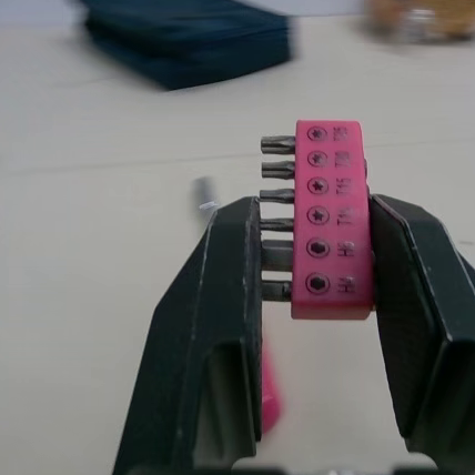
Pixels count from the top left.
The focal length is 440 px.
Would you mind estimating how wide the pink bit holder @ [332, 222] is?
The breadth of the pink bit holder @ [332, 222] is about 1.5 cm.
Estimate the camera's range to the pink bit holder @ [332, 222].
The pink bit holder @ [332, 222] has a depth from the camera of 8.8 cm.
